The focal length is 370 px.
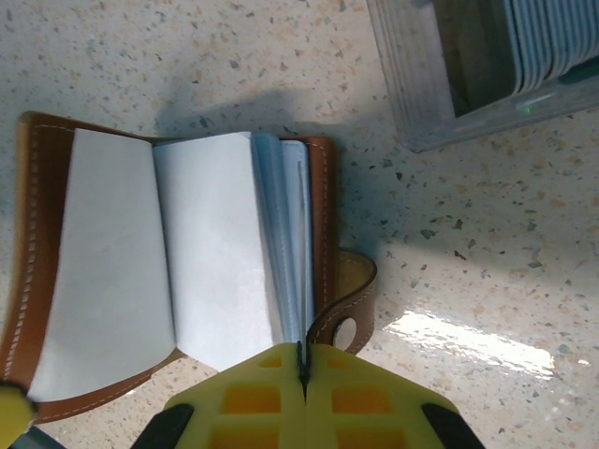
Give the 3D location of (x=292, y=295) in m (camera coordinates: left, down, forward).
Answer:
(0.003, 0.023, 0.125)

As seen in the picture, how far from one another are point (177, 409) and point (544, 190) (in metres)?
0.107

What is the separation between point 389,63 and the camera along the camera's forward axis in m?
0.112

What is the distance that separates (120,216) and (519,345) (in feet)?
0.454

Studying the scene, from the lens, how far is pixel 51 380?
117mm

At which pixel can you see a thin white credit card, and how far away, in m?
(299, 242), 0.122 m

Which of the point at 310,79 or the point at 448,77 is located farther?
the point at 310,79

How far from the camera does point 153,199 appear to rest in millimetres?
140

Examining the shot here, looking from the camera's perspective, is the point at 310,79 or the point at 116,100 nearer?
the point at 310,79

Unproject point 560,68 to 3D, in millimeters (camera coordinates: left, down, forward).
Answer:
(-36, -22, 51)

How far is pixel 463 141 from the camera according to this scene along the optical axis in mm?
109

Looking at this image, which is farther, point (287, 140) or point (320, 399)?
point (287, 140)

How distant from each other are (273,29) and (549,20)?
0.098m

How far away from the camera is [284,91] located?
5.14 inches

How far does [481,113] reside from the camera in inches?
2.59

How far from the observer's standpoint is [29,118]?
0.098 metres

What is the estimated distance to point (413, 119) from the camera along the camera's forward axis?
11.4 cm

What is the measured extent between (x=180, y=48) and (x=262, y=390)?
0.135 m
